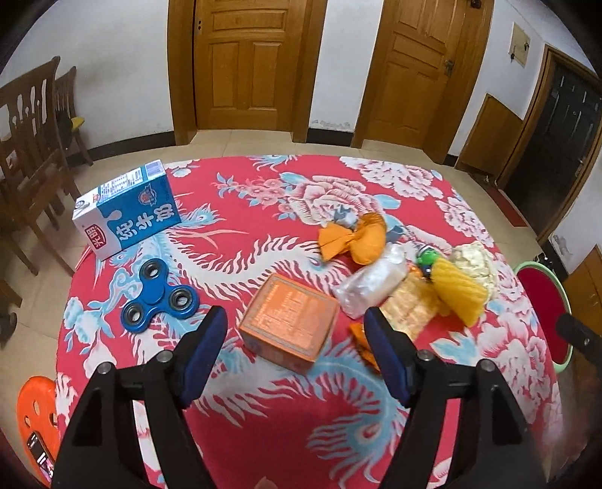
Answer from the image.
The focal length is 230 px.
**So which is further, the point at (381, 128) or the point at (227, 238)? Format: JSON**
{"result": "point at (381, 128)"}

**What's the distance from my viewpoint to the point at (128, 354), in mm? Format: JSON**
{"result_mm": 133}

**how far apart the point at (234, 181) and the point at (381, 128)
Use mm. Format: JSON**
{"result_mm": 1946}

